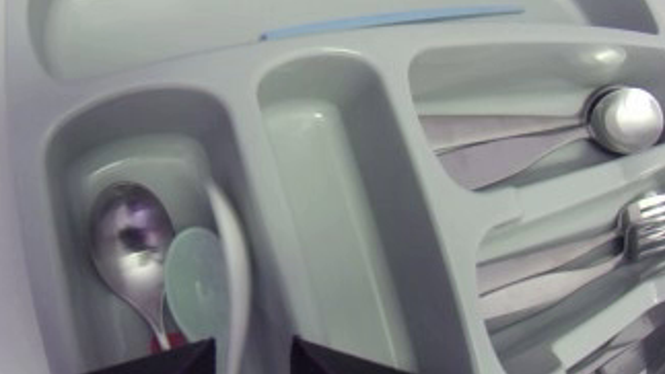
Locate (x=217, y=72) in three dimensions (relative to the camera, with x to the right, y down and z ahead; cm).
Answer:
(-3.4, -3.5, 13.6)

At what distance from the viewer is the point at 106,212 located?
5.34 inches

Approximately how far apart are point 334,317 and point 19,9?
0.511 ft

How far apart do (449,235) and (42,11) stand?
0.545ft

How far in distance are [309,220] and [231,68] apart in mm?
59

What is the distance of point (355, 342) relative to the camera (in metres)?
0.15

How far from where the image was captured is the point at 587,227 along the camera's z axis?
0.717ft

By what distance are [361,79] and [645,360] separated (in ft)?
0.74

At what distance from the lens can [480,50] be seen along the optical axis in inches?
6.79

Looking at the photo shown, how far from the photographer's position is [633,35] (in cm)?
21.5

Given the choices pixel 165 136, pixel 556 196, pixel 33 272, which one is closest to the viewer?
pixel 33 272

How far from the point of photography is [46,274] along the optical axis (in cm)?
10.9

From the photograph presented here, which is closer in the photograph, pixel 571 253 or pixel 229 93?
pixel 229 93

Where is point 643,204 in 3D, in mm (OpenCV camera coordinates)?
(188, 6, 237)

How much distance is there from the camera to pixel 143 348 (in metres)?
0.14

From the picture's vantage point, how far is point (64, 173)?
131 mm

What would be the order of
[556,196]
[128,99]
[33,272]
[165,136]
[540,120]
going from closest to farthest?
1. [33,272]
2. [128,99]
3. [165,136]
4. [556,196]
5. [540,120]

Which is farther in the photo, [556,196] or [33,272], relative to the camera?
[556,196]

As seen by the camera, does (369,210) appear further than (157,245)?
Yes

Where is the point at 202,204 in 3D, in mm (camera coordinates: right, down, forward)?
(-45, 6, 158)

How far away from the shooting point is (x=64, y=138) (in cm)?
12.6

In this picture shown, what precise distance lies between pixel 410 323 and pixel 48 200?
0.12 meters

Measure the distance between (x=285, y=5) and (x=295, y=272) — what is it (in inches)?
5.18
